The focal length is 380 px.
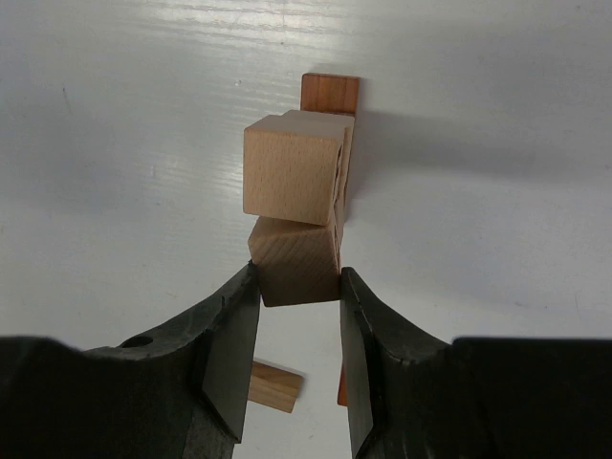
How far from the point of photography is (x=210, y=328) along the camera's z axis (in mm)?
84

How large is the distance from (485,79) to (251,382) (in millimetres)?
264

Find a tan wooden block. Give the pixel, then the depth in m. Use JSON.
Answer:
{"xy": [298, 263], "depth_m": 0.136}

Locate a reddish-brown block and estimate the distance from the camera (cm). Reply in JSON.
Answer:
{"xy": [330, 93], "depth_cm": 19.6}

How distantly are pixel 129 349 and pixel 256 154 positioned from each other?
0.072 m

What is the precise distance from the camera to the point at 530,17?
0.179 metres

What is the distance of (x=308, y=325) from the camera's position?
0.282 meters

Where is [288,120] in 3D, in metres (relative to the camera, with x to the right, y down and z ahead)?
(-0.009, -0.038, 0.134)

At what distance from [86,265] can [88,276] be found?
1.1 centimetres

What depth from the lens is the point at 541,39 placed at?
0.182m

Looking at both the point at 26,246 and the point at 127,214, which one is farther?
the point at 26,246

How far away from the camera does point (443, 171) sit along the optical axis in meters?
0.218

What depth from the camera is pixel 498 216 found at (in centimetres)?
22.3

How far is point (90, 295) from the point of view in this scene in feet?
1.007

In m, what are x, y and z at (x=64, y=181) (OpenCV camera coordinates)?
(-0.176, -0.033, 0.263)

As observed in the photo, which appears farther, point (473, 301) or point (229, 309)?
point (473, 301)

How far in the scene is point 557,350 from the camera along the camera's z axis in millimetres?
33

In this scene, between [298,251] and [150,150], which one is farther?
[150,150]

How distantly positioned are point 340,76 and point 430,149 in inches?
2.57

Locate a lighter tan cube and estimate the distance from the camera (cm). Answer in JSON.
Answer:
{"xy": [292, 176], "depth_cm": 12.2}
